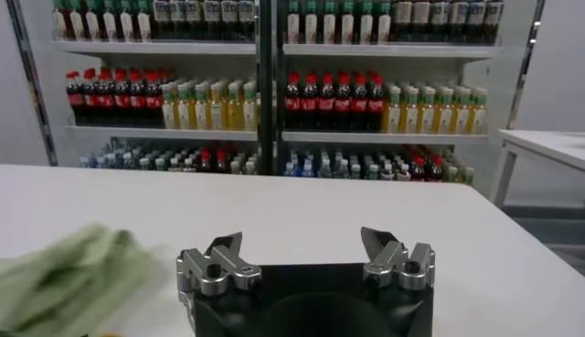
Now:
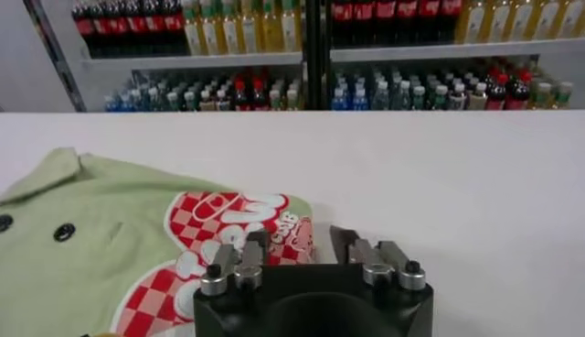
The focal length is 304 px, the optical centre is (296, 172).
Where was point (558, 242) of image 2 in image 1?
[355, 252]
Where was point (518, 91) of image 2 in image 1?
[434, 172]
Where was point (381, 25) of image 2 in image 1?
[322, 115]
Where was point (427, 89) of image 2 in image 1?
[363, 167]
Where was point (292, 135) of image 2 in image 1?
[218, 188]
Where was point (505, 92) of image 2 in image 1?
[424, 172]
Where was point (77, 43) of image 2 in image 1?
[65, 112]
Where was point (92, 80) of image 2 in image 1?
[73, 143]
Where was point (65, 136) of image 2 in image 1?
[47, 182]
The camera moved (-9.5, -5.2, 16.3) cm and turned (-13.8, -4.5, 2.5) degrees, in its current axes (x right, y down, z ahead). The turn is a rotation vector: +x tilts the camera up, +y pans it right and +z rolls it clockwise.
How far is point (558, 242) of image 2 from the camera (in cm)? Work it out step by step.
Same point in image 1: (355, 252)
Lens distortion: small
Corrected for the turn = (355, 252) rotated by (13.8, 4.5, -2.5) degrees = (380, 175)
Shift in x = 380 − 558 = -178 px
Pixels from centre = 380 − 296 = 84 px
Depth = (focal length × move right − pixels from centre × move ahead) ÷ shift = (304 × (-9.5) − 84 × 16.3) ÷ (-178) = (-2888 − 1369.2) ÷ (-178) = -4257.2 ÷ (-178) = 23.9 cm
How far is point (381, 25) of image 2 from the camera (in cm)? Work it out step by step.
Same point in image 1: (322, 115)
Lens distortion: small
Corrected for the turn = (322, 115) rotated by (13.8, 4.5, -2.5) degrees = (345, 31)
Shift in x = 345 − 381 = -36 px
Pixels from centre = 345 − 296 = 49 px
Depth = (focal length × move right − pixels from centre × move ahead) ÷ shift = (304 × (-9.5) − 49 × 16.3) ÷ (-36) = (-2888 − 798.7) ÷ (-36) = -3686.7 ÷ (-36) = 102.4 cm
